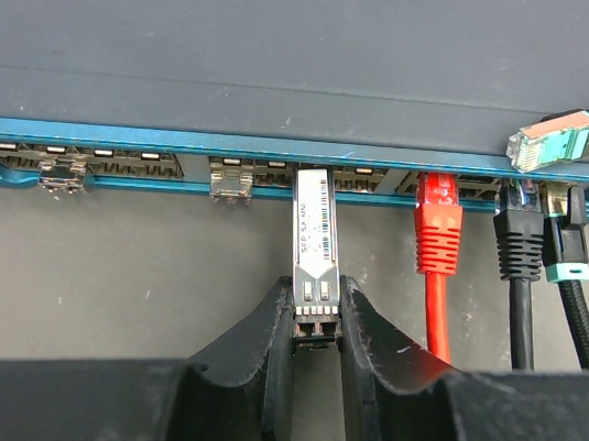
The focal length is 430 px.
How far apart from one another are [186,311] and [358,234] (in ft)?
0.223

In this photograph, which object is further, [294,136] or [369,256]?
[369,256]

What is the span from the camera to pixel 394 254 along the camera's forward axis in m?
0.161

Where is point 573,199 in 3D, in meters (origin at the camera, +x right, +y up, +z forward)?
(0.090, 0.007, 0.133)

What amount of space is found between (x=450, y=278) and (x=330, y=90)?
8.3 centimetres

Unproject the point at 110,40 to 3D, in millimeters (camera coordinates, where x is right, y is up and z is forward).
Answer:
(-55, 54, 131)

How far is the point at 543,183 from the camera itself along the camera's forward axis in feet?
0.466

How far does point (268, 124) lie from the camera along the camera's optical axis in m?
0.126

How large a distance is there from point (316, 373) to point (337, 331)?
0.093 ft

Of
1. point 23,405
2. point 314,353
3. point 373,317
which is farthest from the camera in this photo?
point 314,353

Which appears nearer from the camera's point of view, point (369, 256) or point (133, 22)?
point (133, 22)

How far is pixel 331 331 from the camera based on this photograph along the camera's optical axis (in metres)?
0.127

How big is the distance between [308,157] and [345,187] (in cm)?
3.4

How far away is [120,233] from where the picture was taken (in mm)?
156

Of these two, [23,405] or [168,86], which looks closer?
[23,405]

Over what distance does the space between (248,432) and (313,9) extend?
0.130 meters

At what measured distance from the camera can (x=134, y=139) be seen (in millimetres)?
122

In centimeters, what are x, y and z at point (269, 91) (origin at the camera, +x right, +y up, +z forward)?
(-0.7, 3.8, 13.0)

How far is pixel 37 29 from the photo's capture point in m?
0.131

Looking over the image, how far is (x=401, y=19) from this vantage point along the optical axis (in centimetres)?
14.2

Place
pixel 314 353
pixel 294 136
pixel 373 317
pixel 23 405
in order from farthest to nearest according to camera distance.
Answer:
pixel 314 353 → pixel 294 136 → pixel 373 317 → pixel 23 405

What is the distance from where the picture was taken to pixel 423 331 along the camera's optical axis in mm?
151

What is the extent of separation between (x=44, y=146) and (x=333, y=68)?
0.093 m
